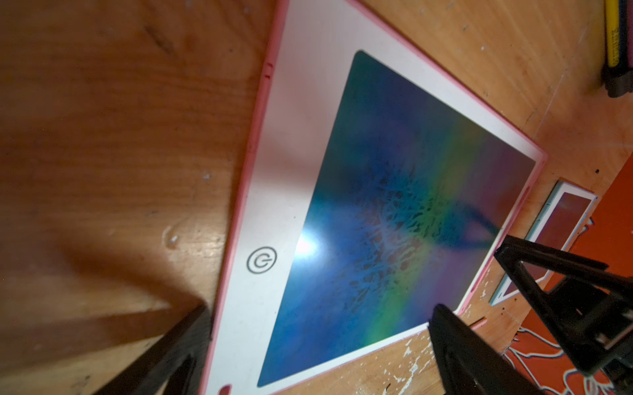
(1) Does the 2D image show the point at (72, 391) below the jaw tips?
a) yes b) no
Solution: a)
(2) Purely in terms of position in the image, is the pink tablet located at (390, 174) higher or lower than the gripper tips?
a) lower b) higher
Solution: b)
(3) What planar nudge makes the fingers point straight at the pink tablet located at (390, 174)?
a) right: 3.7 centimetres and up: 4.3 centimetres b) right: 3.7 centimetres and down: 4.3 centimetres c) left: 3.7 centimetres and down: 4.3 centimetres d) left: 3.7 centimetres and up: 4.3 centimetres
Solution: a)
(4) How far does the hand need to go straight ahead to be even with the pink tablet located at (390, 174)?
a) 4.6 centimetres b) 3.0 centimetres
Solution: a)
